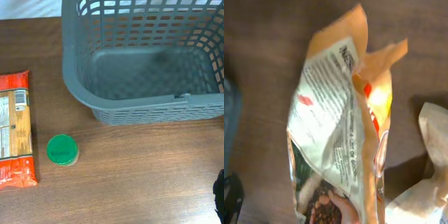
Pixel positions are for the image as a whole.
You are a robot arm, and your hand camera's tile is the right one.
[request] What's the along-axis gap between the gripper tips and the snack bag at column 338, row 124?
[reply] Approximately 7.6 centimeters
